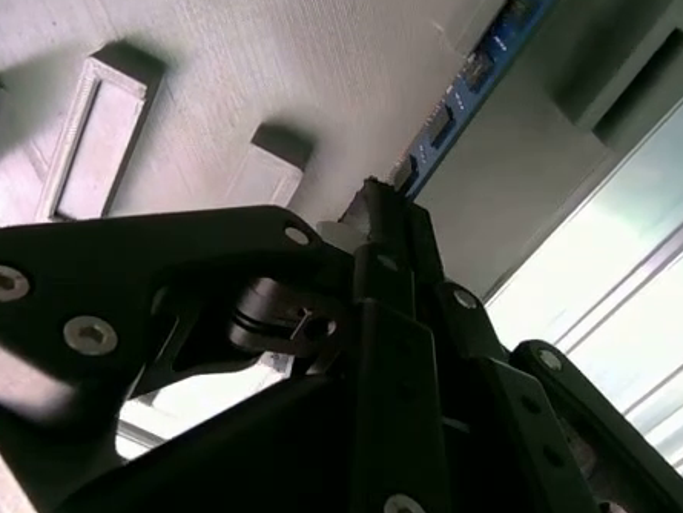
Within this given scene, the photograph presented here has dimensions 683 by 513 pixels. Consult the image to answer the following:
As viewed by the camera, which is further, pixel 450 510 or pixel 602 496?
pixel 602 496

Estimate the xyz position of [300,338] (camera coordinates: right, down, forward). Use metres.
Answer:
(-0.008, 0.016, 0.115)

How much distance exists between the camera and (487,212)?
188mm

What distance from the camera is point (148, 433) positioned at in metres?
0.26

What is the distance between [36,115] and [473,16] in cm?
12.8

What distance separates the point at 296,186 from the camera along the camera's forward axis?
0.569 feet

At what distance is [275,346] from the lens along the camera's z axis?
0.12 metres

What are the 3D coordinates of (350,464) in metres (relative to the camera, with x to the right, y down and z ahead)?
(0.001, 0.024, 0.070)

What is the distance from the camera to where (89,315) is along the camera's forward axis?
0.08 m

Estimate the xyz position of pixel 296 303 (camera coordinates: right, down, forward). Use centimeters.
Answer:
(-0.8, 0.9, 11.2)

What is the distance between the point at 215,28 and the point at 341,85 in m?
0.04

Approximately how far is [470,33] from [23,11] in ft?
0.39

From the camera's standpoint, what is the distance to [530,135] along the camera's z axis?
0.17 meters

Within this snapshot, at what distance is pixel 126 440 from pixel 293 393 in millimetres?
204

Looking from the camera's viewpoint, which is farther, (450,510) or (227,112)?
(227,112)

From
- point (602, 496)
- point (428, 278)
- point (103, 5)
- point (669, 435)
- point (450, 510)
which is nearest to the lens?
point (450, 510)

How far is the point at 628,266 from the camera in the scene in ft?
0.66

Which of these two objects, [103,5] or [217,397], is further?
[217,397]

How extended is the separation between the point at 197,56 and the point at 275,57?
22 mm

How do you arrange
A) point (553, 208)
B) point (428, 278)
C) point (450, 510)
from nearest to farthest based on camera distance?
point (450, 510), point (428, 278), point (553, 208)

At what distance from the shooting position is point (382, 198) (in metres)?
0.15

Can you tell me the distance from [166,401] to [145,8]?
0.502 ft

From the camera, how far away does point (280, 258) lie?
0.358 feet
